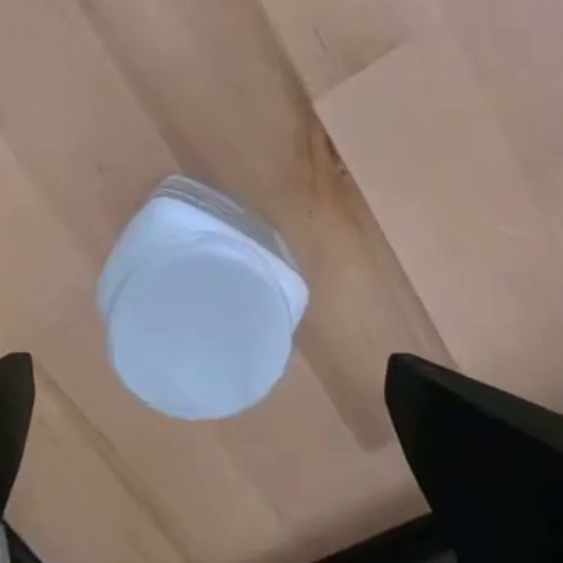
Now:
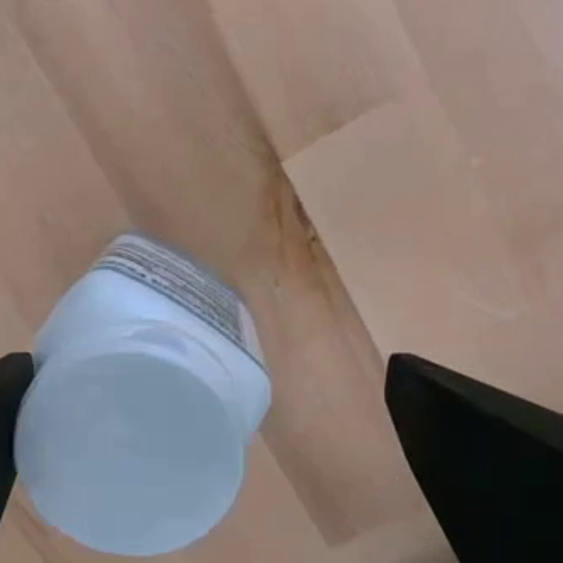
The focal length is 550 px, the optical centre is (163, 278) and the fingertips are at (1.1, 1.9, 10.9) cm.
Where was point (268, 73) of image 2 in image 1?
[298, 21]
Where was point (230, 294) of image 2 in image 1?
[268, 224]
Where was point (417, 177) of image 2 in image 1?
[438, 112]
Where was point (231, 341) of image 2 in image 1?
[273, 253]
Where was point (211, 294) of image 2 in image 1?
[251, 222]
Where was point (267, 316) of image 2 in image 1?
[302, 244]
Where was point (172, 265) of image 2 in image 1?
[215, 199]
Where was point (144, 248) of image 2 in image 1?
[189, 185]
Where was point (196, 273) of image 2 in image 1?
[236, 205]
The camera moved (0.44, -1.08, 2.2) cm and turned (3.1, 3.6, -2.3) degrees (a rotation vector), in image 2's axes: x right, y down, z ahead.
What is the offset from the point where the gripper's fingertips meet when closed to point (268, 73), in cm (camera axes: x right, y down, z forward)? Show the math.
In image 1: (298, 21)
Lens distortion: small
Without the rotation = (298, 21) rotated by (-3.1, -3.6, 2.3) degrees = (268, 64)
Disparity in y = 64 - 73 = -9 px, too small to triangulate
Depth by eye: about 15.1 cm
Right of the camera = (x - centre x) * depth / focal length = (268 - 163) * 15.1 / 550 = 2.9 cm
Down from the camera = (y - centre y) * depth / focal length = (73 - 278) * 15.1 / 550 = -5.6 cm
From the fingertips = (right, down, depth) - fingertips = (2.9, -5.6, 15.1) - (1.1, 1.9, 10.9) = (1.8, -7.5, 4.2) cm
Is that point where the fingertips would close? no
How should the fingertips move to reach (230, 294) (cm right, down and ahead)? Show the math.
In image 1: (268, 224)
Lens distortion: small
Without the rotation = (268, 224) rotated by (-3.1, -3.6, 2.3) degrees = (234, 258)
Disparity in y = 258 - 294 = -36 px
Pixels from centre = 258 - 278 = -20 px
Depth = (focal length * move down - pixels from centre * move ahead) / disparity = (550 * (-1.08) - (-20) * 2.2) / (-36) = (-594 - (-44)) / (-36) = -550 / (-36) = 15.3 cm
Right of the camera = (x - centre x) * depth / focal length = (230 - 163) * 15.3 / 550 = 1.9 cm
Down from the camera = (y - centre y) * depth / focal length = (294 - 278) * 15.3 / 550 = 0.4 cm
From the fingertips = (right, down, depth) - fingertips = (1.9, 0.4, 15.3) - (1.1, 1.9, 10.9) = (0.8, -1.5, 4.4) cm
Is that point where the fingertips would close? no
